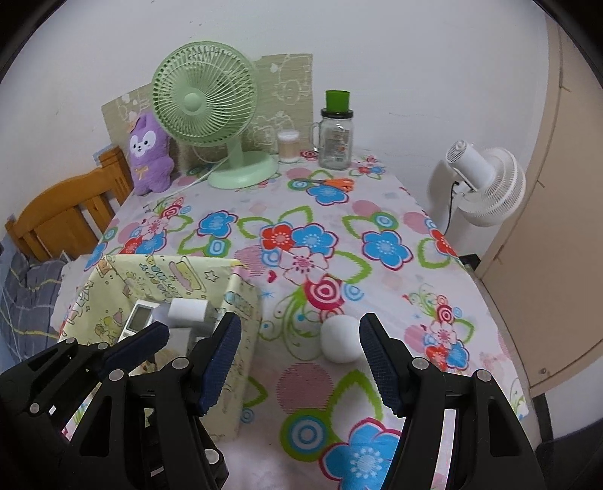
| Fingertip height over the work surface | 12 cm |
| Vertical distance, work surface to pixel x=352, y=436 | 0 cm |
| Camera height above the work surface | 24 cm |
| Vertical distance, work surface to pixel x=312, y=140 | 3 cm |
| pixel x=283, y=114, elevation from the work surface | 11 cm |
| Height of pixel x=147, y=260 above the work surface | 9 cm |
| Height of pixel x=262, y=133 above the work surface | 6 cm |
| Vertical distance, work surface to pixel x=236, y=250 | 0 cm |
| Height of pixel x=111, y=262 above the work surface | 9 cm |
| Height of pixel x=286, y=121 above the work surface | 9 cm |
